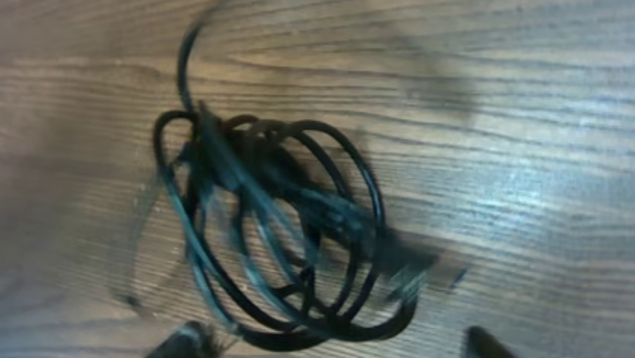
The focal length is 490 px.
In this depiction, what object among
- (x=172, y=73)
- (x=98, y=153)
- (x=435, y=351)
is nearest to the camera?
(x=435, y=351)

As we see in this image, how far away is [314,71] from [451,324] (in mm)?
149

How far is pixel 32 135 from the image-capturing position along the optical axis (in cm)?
37.3

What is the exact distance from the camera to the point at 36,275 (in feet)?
1.18

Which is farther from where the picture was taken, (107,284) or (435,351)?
(107,284)

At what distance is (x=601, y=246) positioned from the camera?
0.666 ft

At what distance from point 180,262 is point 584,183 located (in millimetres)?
227

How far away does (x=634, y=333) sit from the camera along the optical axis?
19.6 cm

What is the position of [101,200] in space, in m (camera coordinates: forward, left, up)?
(0.336, 0.144, -0.014)

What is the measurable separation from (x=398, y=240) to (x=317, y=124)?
0.252 ft

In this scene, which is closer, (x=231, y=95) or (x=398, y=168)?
(x=398, y=168)

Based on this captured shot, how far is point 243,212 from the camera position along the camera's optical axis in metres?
0.27

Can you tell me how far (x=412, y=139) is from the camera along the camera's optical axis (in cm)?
24.3

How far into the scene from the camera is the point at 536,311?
0.21 m

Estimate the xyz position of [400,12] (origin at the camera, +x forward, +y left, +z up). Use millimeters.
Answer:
(250, -43, 86)

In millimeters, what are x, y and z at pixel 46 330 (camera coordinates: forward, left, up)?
(352, 189, -105)

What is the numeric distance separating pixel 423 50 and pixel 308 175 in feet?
0.29

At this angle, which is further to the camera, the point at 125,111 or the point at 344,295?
the point at 125,111

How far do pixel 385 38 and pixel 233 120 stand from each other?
101 millimetres

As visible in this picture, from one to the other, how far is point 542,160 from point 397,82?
80 millimetres

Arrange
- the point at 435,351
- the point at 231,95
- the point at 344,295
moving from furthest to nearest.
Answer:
the point at 231,95 → the point at 344,295 → the point at 435,351

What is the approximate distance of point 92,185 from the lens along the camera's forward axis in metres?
0.34

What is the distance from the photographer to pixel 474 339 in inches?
3.46
